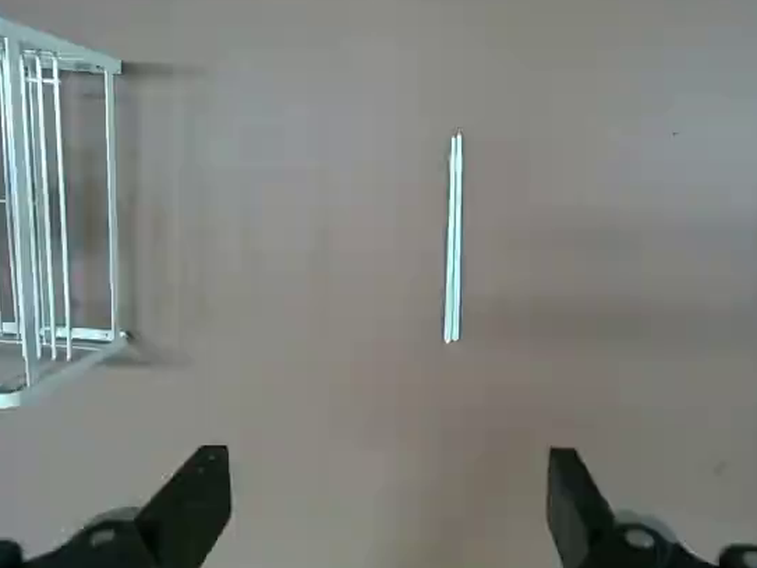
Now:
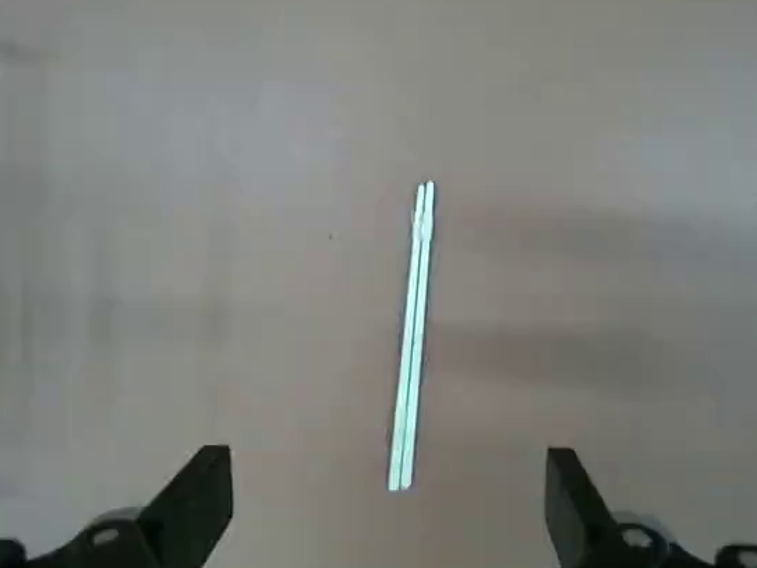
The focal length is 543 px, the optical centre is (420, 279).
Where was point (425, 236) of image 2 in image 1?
[458, 172]
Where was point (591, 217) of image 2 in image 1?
[565, 148]
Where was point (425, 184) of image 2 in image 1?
[455, 136]
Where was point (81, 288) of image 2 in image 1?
[238, 221]
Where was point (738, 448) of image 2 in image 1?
[675, 296]
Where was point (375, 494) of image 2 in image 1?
[437, 346]
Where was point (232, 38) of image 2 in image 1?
[328, 51]
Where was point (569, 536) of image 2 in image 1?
on the gripper
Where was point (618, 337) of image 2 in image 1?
[589, 226]
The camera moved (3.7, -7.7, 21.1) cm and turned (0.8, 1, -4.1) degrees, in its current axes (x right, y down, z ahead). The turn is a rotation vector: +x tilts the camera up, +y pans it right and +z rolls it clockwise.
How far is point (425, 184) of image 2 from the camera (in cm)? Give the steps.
Same point in image 1: (455, 136)
Lens distortion: small
Without the rotation = (455, 136) rotated by (-0.8, -1, 4.1) degrees = (455, 147)
Parallax in y = 147 - 184 = -37 px
Pixels from centre = 147 - 279 = -132 px
Depth = (focal length × move down - pixels from centre × move ahead) / parallax = (543 × (-7.7) - (-132) × 21.1) / (-37) = (-4181.1 - (-2785.2)) / (-37) = -1395.9 / (-37) = 37.7 cm
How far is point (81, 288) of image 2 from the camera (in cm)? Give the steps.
Same point in image 1: (238, 221)
Lens distortion: small
Without the rotation = (238, 221) rotated by (-0.8, -1, 4.1) degrees = (232, 215)
Parallax in x = 232 - 81 = 151 px
Pixels from centre = 232 - 420 = -188 px
Depth = (focal length × move right - pixels from centre × move ahead) / parallax = (543 × 3.7 - (-188) × 21.1) / 151 = (2009.1 - (-3966.8)) / 151 = 5975.9 / 151 = 39.6 cm
